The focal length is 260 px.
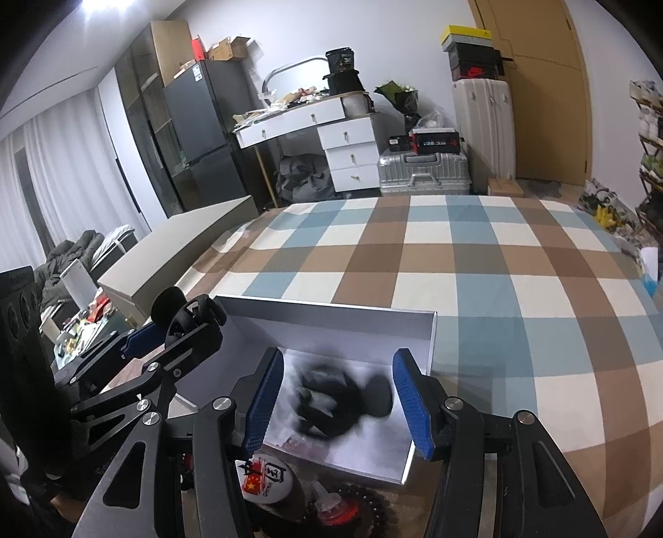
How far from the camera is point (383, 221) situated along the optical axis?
1.261 ft

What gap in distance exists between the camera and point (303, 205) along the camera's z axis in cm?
52.1

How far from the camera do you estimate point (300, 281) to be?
0.309 meters

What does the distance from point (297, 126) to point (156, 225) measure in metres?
2.224

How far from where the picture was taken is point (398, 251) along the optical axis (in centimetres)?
31.3

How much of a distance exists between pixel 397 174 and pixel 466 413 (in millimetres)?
1309

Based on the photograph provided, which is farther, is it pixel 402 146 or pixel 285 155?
pixel 285 155

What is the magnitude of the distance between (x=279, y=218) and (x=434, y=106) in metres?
1.618

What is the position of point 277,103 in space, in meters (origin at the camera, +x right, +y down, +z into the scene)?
(-0.408, -1.218, 1.332)

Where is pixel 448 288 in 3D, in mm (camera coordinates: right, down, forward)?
(110, 1, 242)

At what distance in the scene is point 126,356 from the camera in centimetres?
12.6

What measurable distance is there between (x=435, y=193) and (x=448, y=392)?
1.233 meters

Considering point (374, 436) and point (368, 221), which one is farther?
point (368, 221)

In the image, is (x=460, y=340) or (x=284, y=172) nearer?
(x=460, y=340)

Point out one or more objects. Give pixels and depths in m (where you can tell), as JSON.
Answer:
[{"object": "dark bead bracelet", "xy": [372, 510]}, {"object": "round badge", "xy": [265, 479], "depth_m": 0.122}]

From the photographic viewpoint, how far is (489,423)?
0.064 metres

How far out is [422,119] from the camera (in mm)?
1262

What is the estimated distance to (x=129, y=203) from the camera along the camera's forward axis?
7.386 ft
